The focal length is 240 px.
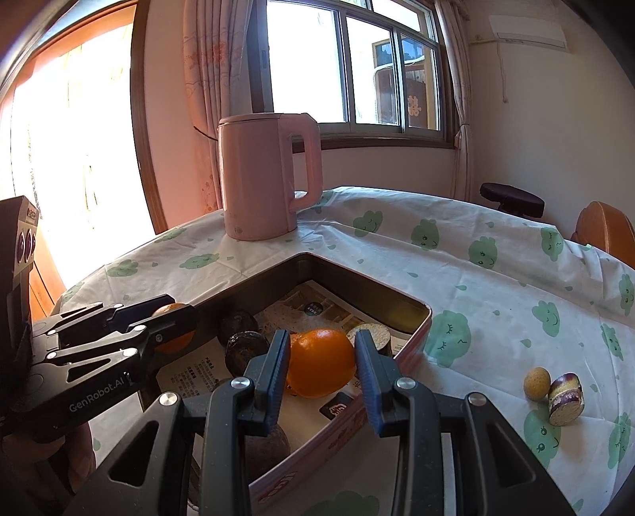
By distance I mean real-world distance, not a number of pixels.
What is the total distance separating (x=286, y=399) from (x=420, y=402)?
12.2 cm

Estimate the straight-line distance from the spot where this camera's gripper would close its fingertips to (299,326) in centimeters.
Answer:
9.9

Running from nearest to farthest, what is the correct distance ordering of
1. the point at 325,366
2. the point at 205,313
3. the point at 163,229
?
the point at 325,366
the point at 205,313
the point at 163,229

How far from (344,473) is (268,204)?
37.5 centimetres

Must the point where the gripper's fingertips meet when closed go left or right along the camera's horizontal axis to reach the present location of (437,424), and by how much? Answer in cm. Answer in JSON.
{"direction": "right", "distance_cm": 3.2}

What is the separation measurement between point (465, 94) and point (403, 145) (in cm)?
95.5

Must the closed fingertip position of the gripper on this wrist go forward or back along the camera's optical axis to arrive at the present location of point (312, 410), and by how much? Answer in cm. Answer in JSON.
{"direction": "forward", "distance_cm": 2.2}

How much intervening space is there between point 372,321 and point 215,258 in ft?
0.87

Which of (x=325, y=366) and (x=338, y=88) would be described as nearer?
(x=325, y=366)

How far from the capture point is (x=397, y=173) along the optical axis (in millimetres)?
1552

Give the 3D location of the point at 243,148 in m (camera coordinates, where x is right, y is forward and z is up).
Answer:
(-0.120, 0.334, 0.196)

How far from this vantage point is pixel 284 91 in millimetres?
1006

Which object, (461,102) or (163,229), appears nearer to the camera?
(163,229)

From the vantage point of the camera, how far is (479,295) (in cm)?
23.6

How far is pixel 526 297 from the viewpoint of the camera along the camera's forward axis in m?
0.22

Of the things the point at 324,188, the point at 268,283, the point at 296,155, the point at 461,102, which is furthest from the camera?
the point at 461,102

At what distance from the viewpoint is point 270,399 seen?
0.07 meters

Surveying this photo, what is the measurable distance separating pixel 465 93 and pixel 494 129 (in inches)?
18.31

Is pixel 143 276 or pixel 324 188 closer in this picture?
pixel 143 276

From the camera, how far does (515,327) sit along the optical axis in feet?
0.62

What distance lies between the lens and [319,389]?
11.2 centimetres

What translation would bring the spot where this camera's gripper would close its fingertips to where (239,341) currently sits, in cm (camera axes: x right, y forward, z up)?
(-6.3, 4.4, -1.5)

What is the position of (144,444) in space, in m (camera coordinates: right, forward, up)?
(-0.052, 0.044, -0.051)

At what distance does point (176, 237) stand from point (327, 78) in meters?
1.32

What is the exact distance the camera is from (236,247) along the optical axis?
387 mm

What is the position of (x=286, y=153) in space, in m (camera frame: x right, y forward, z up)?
(-0.055, 0.359, 0.195)

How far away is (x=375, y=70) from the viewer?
4.009 ft
